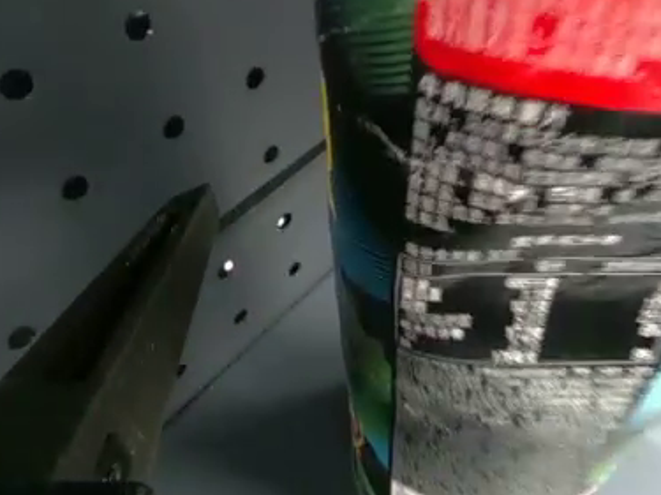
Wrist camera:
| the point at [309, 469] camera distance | 16.7 centimetres |
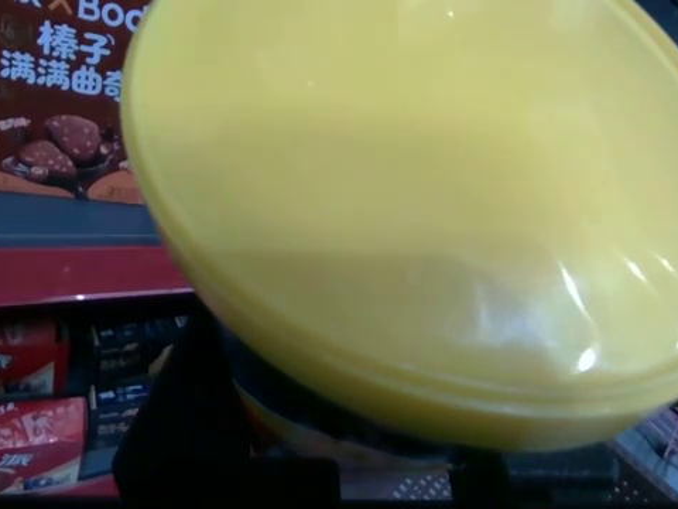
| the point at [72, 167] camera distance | 33.1 centimetres |
